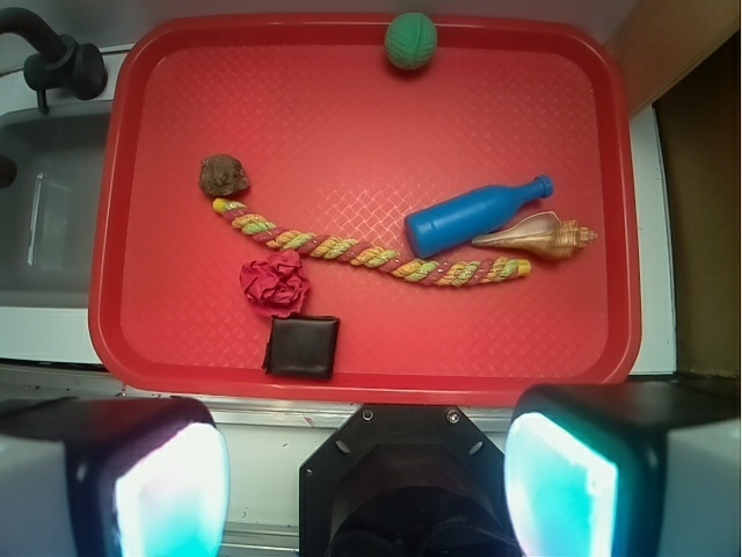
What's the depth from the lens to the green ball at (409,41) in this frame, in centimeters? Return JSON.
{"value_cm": 28.7}
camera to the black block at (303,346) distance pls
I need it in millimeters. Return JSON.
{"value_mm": 267}
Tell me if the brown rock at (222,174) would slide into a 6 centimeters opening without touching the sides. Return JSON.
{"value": true}
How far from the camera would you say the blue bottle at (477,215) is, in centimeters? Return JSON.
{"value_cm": 27.5}
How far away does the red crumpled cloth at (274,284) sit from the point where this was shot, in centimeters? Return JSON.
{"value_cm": 27.8}
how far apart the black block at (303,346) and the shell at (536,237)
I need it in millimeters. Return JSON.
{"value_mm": 188}
